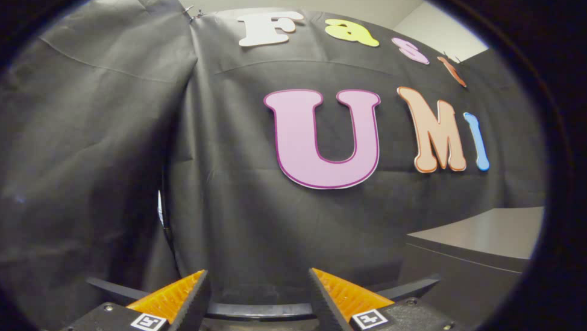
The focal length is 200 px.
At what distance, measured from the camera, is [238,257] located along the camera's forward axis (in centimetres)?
36.9

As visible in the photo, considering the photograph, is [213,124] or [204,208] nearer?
[204,208]

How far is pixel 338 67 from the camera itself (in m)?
0.48

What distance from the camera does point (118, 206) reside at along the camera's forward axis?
218mm

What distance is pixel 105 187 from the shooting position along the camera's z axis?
19.6 cm

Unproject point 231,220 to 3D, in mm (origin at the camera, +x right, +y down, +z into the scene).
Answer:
(-130, 130, 384)

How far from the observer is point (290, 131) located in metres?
0.43

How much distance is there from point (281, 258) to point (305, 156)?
0.854 feet

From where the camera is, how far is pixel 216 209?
381mm

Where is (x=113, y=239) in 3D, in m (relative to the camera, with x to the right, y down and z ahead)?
(-0.283, 0.124, 0.193)

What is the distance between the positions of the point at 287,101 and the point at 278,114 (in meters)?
0.04

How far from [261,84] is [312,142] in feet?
0.69

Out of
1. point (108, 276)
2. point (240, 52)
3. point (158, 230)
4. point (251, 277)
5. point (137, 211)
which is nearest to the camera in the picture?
point (108, 276)

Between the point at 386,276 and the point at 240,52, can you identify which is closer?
the point at 386,276

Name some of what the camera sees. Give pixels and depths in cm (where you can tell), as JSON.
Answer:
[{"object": "small square black-and-white marker tag", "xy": [149, 322], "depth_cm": 3.8}, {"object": "grey flat-topped counter", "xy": [481, 233]}, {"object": "black cloth wall", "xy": [102, 148], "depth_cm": 19.4}, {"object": "top-loading washing machine", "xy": [260, 324]}]

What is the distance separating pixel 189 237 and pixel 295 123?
0.36 m

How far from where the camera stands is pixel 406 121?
0.46 meters

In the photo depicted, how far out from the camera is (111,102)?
0.21 m
